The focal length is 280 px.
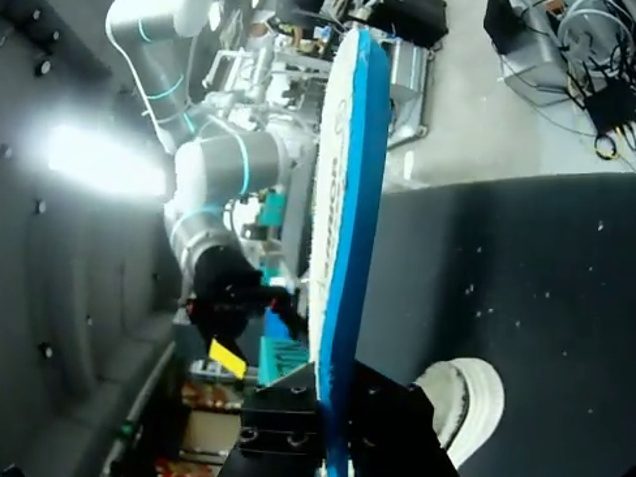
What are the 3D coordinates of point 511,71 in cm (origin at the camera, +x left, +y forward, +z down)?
(-59.2, 59.0, -55.5)

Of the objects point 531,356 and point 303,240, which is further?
point 303,240

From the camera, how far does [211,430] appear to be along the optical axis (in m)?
3.389

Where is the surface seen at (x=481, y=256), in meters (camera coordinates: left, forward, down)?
(-0.152, 0.225, 0.014)

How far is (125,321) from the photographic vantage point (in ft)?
11.563

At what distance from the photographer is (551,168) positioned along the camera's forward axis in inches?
25.99

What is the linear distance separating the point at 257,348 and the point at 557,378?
1904mm

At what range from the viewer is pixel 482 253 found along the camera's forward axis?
223mm

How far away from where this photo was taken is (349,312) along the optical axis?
2.78 inches

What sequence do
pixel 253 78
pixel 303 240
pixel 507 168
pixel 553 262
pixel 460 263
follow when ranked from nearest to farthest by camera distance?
pixel 553 262
pixel 460 263
pixel 507 168
pixel 303 240
pixel 253 78

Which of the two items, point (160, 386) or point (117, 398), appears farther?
point (160, 386)

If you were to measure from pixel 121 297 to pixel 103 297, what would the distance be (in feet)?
1.885

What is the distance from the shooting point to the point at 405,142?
6.124 ft

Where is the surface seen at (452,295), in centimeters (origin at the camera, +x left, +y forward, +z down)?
(-13.9, 25.6, 5.7)

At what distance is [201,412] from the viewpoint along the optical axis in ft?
12.008

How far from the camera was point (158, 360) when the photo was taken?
4.034m

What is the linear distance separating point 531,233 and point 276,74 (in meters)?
2.126

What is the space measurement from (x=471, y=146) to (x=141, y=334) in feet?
17.449

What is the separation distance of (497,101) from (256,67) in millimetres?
1409

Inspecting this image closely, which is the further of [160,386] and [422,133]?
[160,386]

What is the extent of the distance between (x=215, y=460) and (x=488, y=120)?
11.172 feet

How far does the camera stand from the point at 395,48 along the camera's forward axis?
61.56 inches

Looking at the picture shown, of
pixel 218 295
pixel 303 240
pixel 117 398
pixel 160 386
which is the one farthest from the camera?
pixel 160 386
